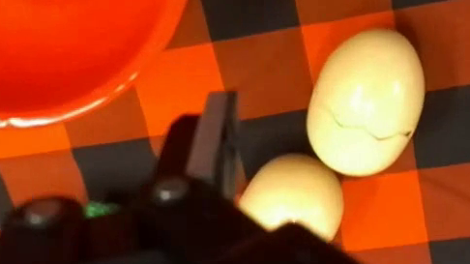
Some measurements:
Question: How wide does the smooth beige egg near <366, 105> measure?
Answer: 4.1 centimeters.

